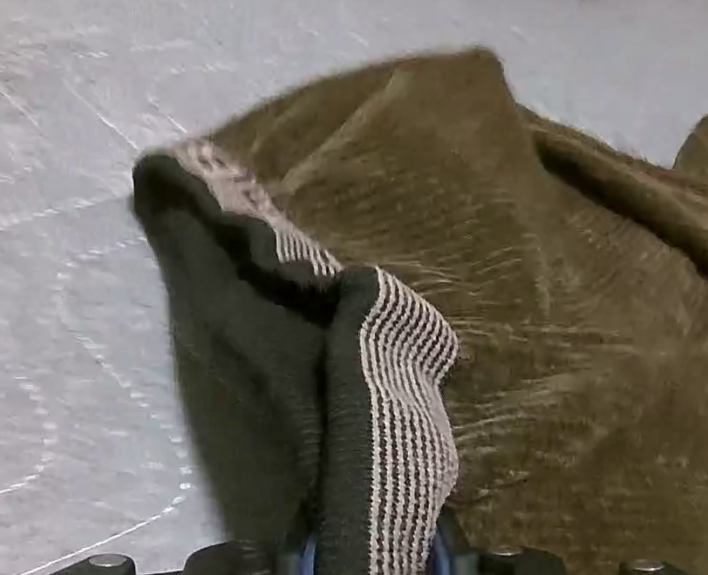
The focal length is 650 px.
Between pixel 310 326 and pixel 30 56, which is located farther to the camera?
pixel 30 56

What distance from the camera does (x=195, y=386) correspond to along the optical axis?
23.7cm

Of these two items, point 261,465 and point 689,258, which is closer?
point 261,465

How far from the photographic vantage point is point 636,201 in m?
0.383

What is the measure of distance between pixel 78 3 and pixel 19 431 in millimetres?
285

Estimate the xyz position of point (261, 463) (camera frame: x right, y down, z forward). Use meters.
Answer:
(-0.034, 0.063, 0.227)

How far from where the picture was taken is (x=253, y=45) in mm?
388

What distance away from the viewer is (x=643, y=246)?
375 millimetres

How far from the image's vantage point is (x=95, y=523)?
195 millimetres

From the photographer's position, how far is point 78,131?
29.4 cm

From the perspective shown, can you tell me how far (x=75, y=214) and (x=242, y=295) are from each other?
10.2cm

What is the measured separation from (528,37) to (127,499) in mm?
527

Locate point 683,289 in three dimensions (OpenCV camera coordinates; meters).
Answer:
(0.202, -0.003, 0.364)

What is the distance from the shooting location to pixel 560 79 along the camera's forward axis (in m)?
0.525

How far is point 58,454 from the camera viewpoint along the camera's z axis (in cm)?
20.4

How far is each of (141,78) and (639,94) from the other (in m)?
0.477

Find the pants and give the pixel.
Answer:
(580, 337)

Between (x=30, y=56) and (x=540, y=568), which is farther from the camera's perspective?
(x=30, y=56)
